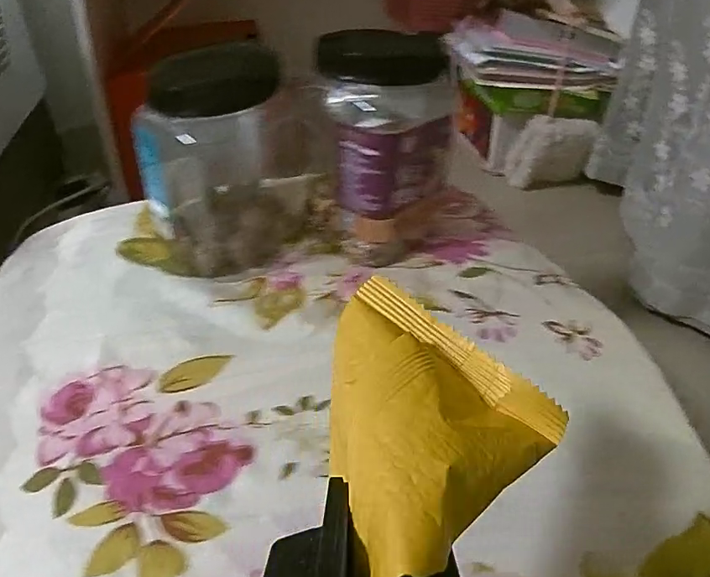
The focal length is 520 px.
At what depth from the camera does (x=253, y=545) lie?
240mm

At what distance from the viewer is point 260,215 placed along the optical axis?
40.4 centimetres

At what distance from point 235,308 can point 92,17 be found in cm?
63.3

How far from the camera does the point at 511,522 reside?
0.25 meters

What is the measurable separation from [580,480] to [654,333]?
54.5 cm

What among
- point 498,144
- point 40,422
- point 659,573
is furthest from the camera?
point 498,144

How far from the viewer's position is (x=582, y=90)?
2.858 feet

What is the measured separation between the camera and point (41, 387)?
0.31 metres

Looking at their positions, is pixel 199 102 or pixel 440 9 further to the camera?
pixel 440 9

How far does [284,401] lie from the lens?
0.31 meters

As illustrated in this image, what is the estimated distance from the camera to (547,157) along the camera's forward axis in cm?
94.3

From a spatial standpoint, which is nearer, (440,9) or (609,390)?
(609,390)

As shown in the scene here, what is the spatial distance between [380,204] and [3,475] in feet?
1.04

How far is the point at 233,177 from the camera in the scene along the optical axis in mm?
338

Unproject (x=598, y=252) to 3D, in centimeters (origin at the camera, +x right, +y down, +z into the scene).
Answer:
(43.0, -7.6, 84.7)

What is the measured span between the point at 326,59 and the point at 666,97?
667 millimetres

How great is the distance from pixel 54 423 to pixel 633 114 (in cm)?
101.0

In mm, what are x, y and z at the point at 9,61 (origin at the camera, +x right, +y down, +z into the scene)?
(-612, -437, 715)

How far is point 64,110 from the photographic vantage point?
0.98 metres

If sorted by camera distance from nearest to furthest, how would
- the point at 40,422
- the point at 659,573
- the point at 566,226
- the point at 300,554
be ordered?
the point at 300,554, the point at 659,573, the point at 40,422, the point at 566,226

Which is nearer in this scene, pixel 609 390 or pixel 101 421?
pixel 101 421

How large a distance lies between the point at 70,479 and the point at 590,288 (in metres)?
0.76

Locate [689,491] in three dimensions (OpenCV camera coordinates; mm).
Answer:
(213, 120, 258)
